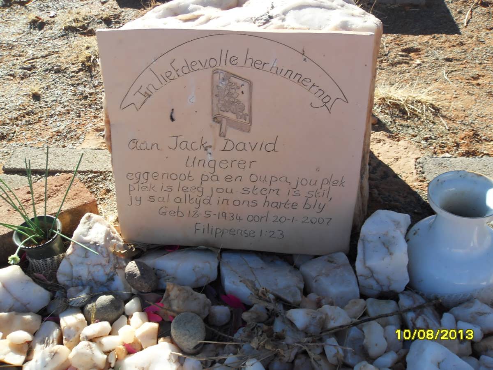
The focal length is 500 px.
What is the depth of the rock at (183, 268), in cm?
111.3
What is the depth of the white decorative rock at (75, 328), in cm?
92.9
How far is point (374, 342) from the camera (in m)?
0.89
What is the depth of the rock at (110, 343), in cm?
96.3
